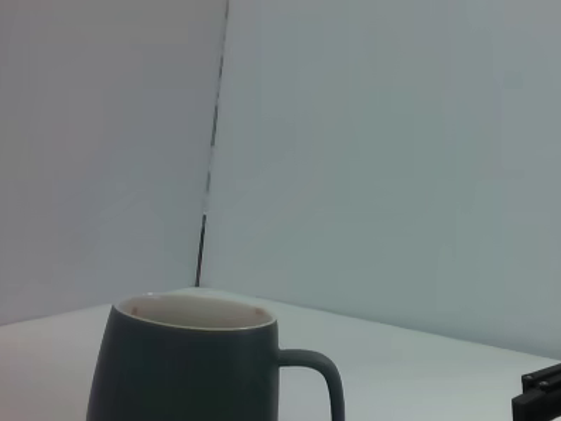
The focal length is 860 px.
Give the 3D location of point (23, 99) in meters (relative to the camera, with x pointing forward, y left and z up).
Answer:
(0.662, 0.192, 0.083)

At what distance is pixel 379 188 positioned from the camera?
0.84 m

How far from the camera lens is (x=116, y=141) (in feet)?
2.53

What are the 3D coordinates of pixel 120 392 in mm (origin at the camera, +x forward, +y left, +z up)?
(388, 72, -82)

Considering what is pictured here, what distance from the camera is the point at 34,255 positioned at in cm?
70.4

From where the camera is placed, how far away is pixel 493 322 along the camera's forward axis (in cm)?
80.6

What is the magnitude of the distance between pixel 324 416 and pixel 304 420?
19 millimetres

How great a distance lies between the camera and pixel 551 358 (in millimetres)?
787

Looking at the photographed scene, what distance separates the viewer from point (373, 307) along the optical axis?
2.797 ft

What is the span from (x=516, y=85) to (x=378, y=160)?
14.7 cm

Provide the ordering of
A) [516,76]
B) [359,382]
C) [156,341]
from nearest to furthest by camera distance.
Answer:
[156,341]
[359,382]
[516,76]

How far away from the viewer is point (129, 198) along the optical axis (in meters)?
0.80

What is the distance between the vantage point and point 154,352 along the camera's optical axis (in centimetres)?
38.2

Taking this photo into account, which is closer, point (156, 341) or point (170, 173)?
point (156, 341)

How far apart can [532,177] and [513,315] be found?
0.429 ft

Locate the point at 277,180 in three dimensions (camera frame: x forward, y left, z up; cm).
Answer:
(88.6, 0.3, 3.1)

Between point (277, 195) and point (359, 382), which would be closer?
point (359, 382)

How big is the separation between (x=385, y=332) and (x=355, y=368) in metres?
0.14

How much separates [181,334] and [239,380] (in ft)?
0.12

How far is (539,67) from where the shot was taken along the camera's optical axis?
78.0 cm

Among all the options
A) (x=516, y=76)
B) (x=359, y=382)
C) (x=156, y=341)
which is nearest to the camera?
(x=156, y=341)

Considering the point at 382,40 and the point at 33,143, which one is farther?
the point at 382,40

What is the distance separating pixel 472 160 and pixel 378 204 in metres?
0.10
